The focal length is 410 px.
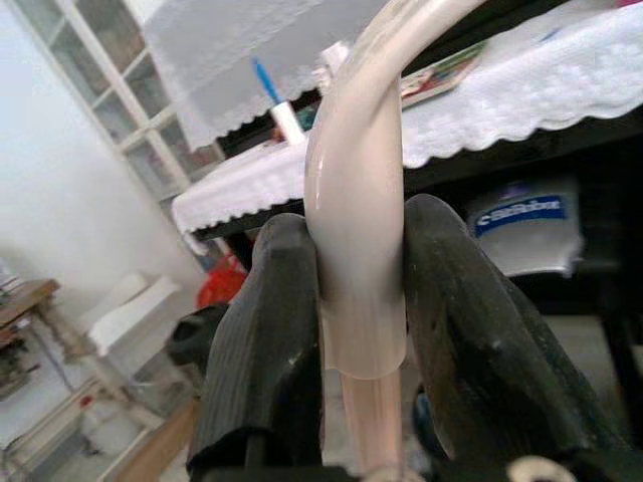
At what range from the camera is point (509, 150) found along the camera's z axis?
628 millimetres

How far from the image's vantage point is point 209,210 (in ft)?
3.61

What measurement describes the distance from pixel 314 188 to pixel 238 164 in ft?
3.53

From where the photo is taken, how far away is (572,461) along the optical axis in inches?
2.83

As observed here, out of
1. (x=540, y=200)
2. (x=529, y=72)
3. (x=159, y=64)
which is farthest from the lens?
(x=159, y=64)

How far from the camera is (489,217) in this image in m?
0.76

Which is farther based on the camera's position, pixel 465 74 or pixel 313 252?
pixel 465 74

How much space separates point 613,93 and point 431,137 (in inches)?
9.50

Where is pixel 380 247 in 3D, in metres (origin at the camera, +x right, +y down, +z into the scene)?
(0.012, 0.002, 0.083)

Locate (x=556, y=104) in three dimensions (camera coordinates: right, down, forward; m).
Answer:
(0.318, -0.178, 0.550)

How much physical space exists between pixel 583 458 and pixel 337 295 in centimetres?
5.4

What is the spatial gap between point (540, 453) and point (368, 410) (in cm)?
5.2

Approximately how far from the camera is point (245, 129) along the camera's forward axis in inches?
48.49

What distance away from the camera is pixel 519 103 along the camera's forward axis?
57.6 centimetres

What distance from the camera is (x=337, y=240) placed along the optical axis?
0.08m

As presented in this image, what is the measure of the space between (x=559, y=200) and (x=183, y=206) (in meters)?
0.93

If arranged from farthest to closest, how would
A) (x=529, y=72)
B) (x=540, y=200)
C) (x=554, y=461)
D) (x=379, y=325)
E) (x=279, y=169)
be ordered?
(x=279, y=169) > (x=540, y=200) > (x=529, y=72) > (x=379, y=325) > (x=554, y=461)

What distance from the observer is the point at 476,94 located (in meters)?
0.61

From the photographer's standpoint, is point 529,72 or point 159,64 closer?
point 529,72

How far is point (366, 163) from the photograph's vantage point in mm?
74

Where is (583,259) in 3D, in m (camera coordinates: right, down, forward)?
(0.425, 0.039, 0.658)

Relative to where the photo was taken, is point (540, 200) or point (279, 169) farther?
point (279, 169)
